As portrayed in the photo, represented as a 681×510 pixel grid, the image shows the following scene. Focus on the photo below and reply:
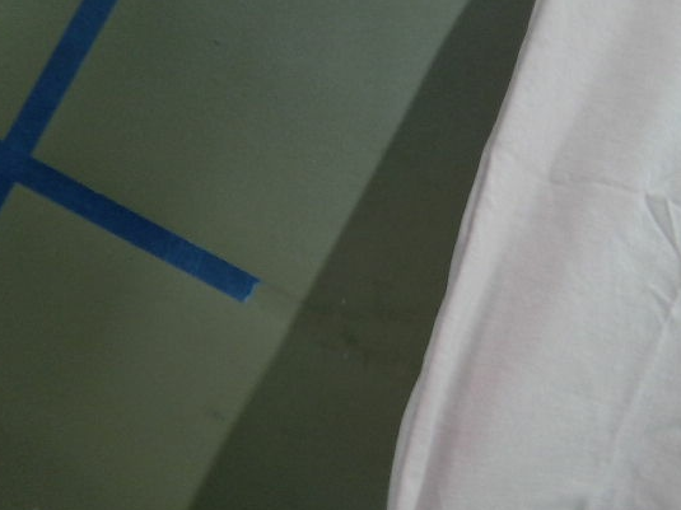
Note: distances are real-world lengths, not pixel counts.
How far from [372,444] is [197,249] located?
0.301 ft

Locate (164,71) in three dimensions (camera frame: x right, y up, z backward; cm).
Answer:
(-6.0, 6.3, -20.3)

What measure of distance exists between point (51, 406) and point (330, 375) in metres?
0.10

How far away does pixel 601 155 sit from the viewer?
203 mm

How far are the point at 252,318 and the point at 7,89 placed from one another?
0.11 m

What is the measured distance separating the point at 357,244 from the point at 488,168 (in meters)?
0.05

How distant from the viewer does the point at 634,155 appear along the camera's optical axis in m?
0.20

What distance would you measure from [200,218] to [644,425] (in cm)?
17.1

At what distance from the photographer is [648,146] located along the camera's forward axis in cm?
20.4

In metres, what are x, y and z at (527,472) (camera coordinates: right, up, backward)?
(0.062, -0.072, -0.196)

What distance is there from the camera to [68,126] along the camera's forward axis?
0.665 ft

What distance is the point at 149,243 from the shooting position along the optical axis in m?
0.20

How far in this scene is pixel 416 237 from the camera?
20.8 centimetres

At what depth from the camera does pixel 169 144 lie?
20.4 cm

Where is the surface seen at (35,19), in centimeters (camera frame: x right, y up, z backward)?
(-10.4, 8.0, -20.1)

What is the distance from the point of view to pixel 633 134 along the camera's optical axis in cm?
20.4

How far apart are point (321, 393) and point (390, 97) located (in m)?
0.11

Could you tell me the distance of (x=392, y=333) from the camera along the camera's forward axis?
209 millimetres
